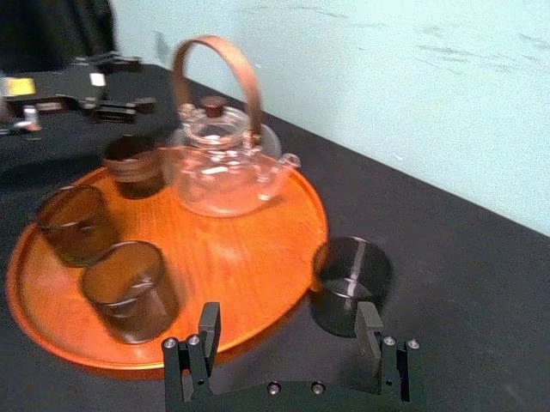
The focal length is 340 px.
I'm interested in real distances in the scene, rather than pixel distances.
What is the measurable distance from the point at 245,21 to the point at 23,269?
483 millimetres

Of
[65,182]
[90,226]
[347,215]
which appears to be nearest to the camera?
[90,226]

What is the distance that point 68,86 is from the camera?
1.248 ft

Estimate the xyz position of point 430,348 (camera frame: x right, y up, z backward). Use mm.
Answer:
(126, -113, -277)

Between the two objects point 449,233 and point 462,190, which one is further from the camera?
point 462,190

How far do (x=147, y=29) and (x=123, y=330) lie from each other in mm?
796

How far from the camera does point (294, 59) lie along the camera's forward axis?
1.719 ft

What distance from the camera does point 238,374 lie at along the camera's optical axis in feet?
0.869

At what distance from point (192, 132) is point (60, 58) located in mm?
848

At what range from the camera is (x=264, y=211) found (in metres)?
0.407

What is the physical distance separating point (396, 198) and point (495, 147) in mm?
120

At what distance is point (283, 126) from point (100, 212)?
33.9 centimetres

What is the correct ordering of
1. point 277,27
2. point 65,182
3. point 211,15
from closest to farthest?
point 65,182 → point 277,27 → point 211,15

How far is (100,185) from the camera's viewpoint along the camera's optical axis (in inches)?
17.92

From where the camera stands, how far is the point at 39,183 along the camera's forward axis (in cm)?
47.3

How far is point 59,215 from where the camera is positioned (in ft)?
1.171

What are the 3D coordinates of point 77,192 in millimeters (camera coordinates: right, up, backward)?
(-213, 20, -358)

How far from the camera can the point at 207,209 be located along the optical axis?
382mm

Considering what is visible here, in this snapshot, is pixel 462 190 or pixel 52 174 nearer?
pixel 462 190

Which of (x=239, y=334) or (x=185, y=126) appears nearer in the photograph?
(x=239, y=334)

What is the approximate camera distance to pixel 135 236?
0.381 m

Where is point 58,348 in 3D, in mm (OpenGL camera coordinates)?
(-173, -109, -265)

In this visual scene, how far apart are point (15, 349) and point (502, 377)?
396 millimetres
